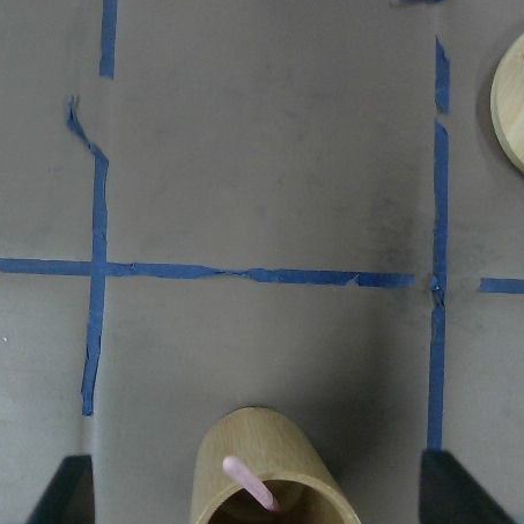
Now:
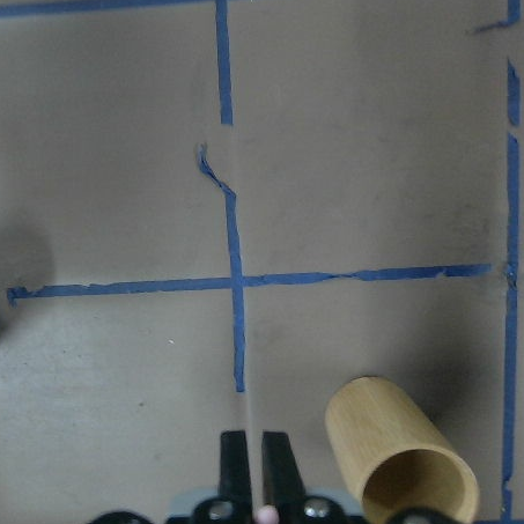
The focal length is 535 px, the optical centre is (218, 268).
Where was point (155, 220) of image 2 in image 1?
[5, 181]
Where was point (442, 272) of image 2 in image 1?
[353, 279]
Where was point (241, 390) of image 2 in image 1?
[88, 413]
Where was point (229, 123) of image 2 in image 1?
[109, 75]
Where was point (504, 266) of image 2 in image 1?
[430, 279]
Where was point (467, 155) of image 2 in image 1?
[388, 141]
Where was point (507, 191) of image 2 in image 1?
[433, 188]
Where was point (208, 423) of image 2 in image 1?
[40, 456]
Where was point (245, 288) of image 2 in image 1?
[108, 278]
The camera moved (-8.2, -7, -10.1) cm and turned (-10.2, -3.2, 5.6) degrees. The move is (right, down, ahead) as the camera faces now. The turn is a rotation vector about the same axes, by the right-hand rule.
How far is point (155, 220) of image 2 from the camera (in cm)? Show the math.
Match in image 1: (5, 181)
Lens distortion: small
Without the rotation = (5, 181) rotated by (10.2, 3.2, -5.6) degrees = (18, 103)
Disparity in x = 18 - 155 = -137 px
Pixels from centre = 18 - 218 = -200 px
Depth = (focal length · move right - pixels from centre · move ahead) / disparity = (535 · (-8.2) - (-200) · (-10.1)) / (-137) = (-4387 - 2020) / (-137) = -6407 / (-137) = 46.8 cm
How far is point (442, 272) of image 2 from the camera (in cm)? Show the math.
Match in image 1: (353, 279)
Lens distortion: small
Without the rotation = (353, 279) rotated by (10.2, 3.2, -5.6) degrees = (383, 167)
Disparity in y = 167 - 272 = -105 px
Pixels from centre = 167 - 268 = -101 px
Depth = (focal length · move down - pixels from centre · move ahead) / disparity = (535 · (-7) - (-101) · (-10.1)) / (-105) = (-3745 - 1020.1) / (-105) = -4765.1 / (-105) = 45.4 cm
